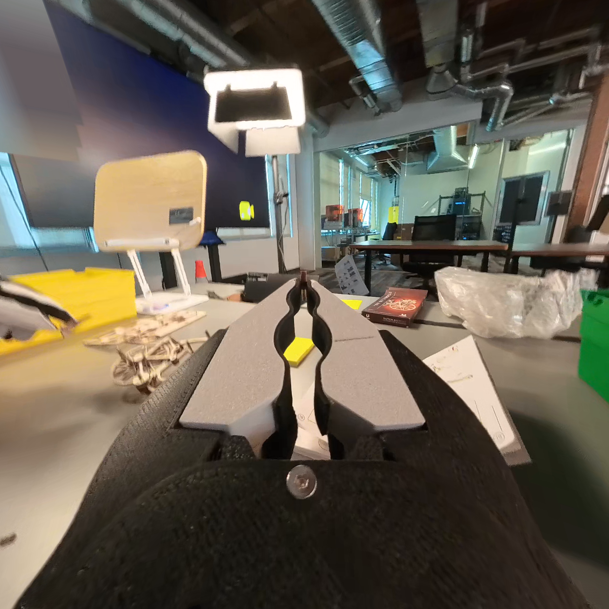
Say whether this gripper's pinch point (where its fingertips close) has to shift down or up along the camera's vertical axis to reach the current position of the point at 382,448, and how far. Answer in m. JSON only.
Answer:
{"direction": "down", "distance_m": 0.047}

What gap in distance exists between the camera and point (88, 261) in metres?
2.485

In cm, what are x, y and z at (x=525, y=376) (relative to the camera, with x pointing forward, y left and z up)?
(30.7, -26.5, -8.6)

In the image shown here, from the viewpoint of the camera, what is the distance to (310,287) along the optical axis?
0.125 metres

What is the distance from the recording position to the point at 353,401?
0.070 meters

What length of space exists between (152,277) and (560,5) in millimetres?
5497

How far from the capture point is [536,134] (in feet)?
14.130

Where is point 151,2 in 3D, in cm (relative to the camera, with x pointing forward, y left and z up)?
(211.2, 126.2, 249.5)

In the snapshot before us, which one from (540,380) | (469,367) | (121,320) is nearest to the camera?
(469,367)

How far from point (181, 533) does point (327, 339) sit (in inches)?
2.51

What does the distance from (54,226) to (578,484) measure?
5.900 ft

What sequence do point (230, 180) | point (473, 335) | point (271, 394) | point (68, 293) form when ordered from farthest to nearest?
point (230, 180) > point (68, 293) > point (473, 335) > point (271, 394)

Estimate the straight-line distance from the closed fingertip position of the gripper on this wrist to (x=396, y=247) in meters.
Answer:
2.303

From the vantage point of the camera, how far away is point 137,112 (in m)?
1.438

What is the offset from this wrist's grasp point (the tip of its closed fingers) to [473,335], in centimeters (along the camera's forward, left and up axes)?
(27.5, -28.3, -6.5)

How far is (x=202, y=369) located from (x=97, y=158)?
178.6cm

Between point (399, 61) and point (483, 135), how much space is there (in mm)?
2042

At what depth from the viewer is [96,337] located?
474 millimetres

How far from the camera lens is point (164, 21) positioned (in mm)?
2265

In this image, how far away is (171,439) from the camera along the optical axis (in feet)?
0.201

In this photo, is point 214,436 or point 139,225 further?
point 139,225

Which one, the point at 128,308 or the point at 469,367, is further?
the point at 128,308

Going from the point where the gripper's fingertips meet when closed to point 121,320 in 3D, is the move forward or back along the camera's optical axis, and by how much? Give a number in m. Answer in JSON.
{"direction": "forward", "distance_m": 0.414}

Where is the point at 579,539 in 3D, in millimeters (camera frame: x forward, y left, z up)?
(148, -159, -136)

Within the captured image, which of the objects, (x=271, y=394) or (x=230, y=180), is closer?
(x=271, y=394)

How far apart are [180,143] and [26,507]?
2.001 metres

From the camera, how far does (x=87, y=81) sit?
1242 mm
